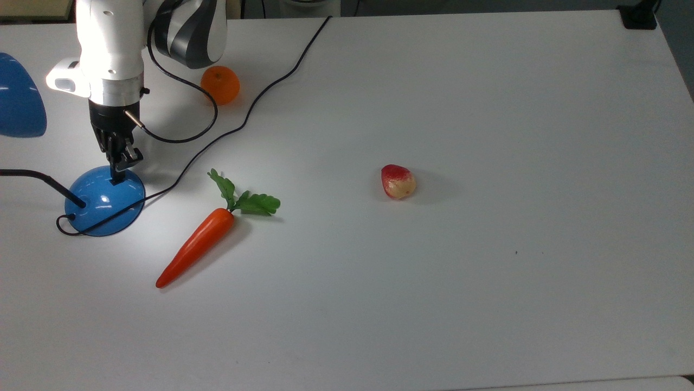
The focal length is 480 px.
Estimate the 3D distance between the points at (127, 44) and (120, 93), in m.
0.08
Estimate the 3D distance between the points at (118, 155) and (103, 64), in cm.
18.9
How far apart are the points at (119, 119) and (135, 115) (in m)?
0.03
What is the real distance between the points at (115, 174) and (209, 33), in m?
0.32
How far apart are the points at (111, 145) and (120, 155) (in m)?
0.03
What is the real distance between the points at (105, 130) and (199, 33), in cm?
22.0
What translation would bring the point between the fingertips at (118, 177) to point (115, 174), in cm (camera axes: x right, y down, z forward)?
0.3, -0.4, -1.9
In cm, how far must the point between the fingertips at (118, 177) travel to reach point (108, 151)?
6.5
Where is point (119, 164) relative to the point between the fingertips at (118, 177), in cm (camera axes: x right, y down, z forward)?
2.8, -1.9, -5.6
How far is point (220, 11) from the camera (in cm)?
74.0
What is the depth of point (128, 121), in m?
0.77
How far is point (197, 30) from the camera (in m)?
0.71
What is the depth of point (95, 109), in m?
0.75
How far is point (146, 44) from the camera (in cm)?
75.4
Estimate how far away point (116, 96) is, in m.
0.72
